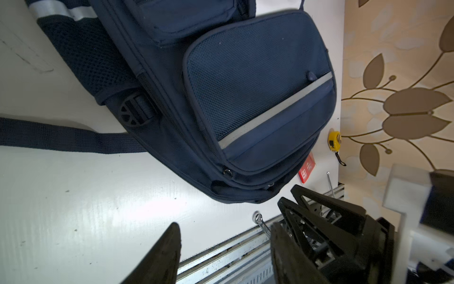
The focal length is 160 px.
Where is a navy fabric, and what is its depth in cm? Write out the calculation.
Pixel: (95, 140)
Endpoints: (71, 151), (73, 128)
Size in the image = sqrt((73 - 71)^2 + (151 - 128)^2) = 23 px
Real size: about 2.4 cm
Depth = focal length * real size / size in the image = 160 * 2.4 / 23 = 16.7 cm
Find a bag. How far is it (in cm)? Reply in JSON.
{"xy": [227, 109], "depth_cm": 17.5}
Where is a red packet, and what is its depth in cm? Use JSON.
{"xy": [311, 165], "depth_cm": 46.9}
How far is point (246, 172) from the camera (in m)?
0.18
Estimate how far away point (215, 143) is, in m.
0.16
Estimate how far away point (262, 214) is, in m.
0.36
